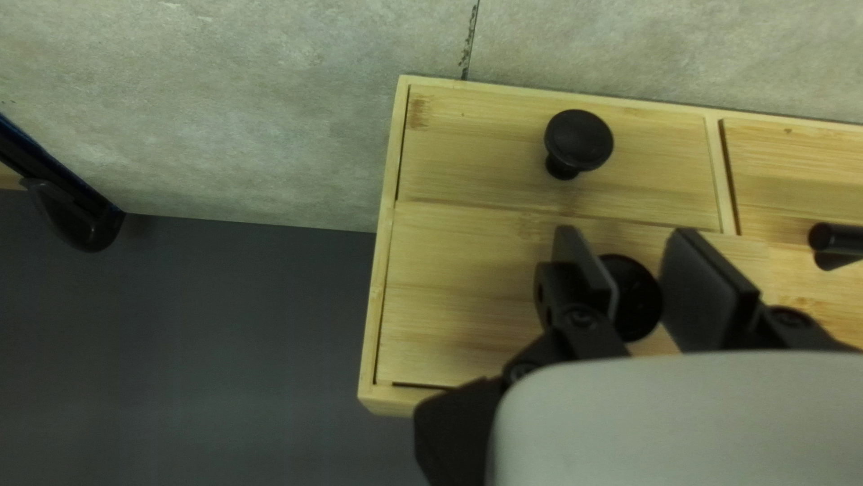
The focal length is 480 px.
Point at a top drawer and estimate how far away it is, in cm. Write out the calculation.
Pixel: (472, 149)
Opposite edges: (403, 139), (711, 169)
Size in pixels = √((711 − 403)² + (169 − 139)²) = 309 px
Real size ≈ 15.2 cm
Depth = focal length × real size / size in pixels = 480 × 15.2 / 309 = 23.6 cm
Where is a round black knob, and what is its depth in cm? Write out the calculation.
Pixel: (580, 141)
Opposite edges: (545, 146), (612, 142)
Size in pixels = √((612 − 545)² + (146 − 142)²) = 67 px
Real size ≈ 2.9 cm
Depth = focal length × real size / size in pixels = 480 × 2.9 / 67 = 20.8 cm
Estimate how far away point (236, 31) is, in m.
0.237
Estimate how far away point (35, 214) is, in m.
0.467
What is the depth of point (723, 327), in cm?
12.5
